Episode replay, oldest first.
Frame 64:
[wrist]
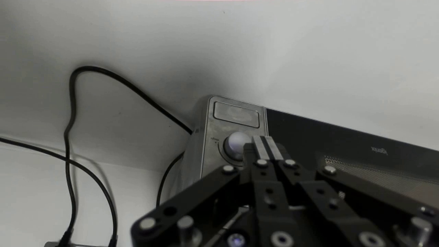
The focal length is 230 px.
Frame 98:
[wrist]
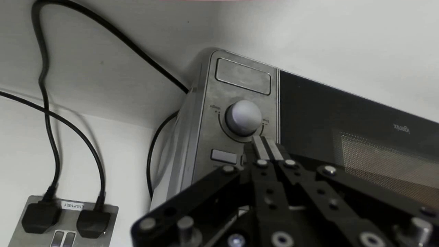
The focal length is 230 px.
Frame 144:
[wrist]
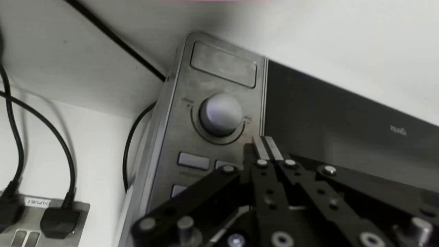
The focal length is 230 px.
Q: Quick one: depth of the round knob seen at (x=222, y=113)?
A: Maybe 170 millimetres.
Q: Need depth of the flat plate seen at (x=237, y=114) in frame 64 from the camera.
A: 291 millimetres from the camera.
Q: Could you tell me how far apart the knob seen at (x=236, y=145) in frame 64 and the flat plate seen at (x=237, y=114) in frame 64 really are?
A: I get 54 millimetres.
